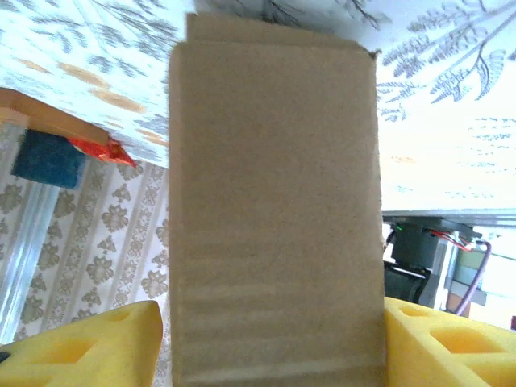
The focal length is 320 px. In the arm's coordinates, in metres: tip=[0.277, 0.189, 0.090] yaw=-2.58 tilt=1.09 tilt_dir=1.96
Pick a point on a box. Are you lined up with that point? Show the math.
Box: pixel (274, 210)
Going straight down, the gripper lands at: (340, 55)
Gap right in the picture ≈ -0.007 m
Gap up in the picture ≈ 0.021 m, ignoring height (the point only appears below the landing spot because of the viewpoint)
Picture right, in the arm's axes = (cos(yaw), sin(yaw)) = (cos(-2.58), sin(-2.58)) = (-0.846, -0.533)
Picture up, in the arm's axes = (-sin(yaw), cos(yaw)) = (0.533, -0.846)
Move = gap right * picture right + gap up * picture up = -0.007 * (-0.846, -0.533) + 0.021 * (0.533, -0.846) = (0.017, -0.014) m
Goal = tip + move = (0.277, 0.189) + (0.017, -0.014) = (0.294, 0.175) m
Length of the move = sqrt(0.017^2 + (-0.014)^2) = 0.022 m
Lined up (within 0.02 m)? 0.022 >= 0.02, so no
